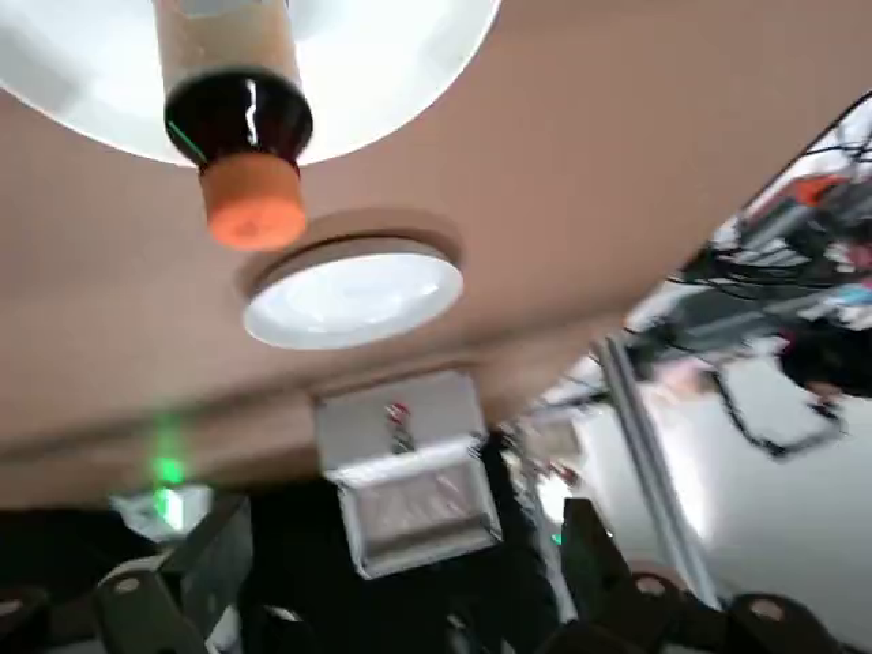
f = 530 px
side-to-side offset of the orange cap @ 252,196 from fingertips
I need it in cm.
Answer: 4.1 to the left
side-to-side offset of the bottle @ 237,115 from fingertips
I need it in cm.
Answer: 4.4 to the left
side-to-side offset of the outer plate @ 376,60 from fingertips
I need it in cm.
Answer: 2.0 to the left
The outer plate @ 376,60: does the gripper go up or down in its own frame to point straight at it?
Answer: up
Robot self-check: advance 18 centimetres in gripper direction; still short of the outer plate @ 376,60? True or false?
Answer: False.
